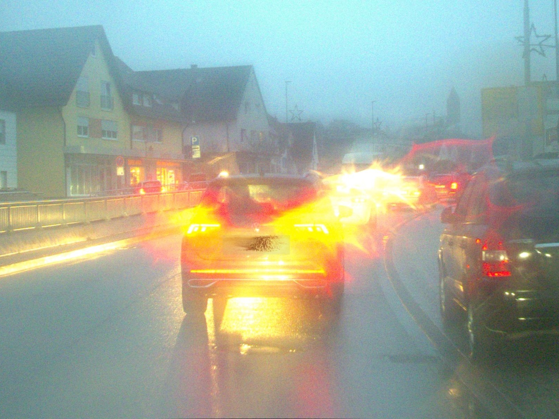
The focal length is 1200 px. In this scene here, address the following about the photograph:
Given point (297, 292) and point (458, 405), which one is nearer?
point (458, 405)

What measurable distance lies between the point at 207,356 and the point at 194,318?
5.83ft

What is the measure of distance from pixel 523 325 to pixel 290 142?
421 cm

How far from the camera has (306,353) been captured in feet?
35.6

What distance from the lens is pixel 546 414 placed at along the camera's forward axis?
26.2 feet

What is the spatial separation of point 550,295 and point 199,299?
4603 millimetres

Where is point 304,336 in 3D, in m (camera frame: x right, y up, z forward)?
(0.26, -1.31, 12.43)

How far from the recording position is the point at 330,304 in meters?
12.6

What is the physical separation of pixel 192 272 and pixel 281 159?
59.9 inches

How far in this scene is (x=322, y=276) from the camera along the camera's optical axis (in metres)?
12.6

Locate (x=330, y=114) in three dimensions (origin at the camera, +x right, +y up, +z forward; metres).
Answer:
(0.55, 1.01, 12.79)

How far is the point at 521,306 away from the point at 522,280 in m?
0.19

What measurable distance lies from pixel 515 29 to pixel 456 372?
26.7 m

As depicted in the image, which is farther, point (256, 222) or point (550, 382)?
point (256, 222)

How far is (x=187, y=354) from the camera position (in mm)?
10736

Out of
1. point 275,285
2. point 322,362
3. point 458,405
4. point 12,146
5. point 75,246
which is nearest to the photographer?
point 458,405

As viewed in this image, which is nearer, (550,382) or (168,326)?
(550,382)

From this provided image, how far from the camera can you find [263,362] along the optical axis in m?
10.3

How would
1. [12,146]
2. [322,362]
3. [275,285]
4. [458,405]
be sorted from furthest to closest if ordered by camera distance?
[12,146] → [275,285] → [322,362] → [458,405]

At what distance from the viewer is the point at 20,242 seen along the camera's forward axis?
23.7 meters

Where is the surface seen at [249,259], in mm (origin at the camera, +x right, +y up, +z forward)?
(-321, -525, 12692)

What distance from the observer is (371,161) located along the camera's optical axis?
65172 mm

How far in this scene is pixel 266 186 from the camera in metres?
13.0
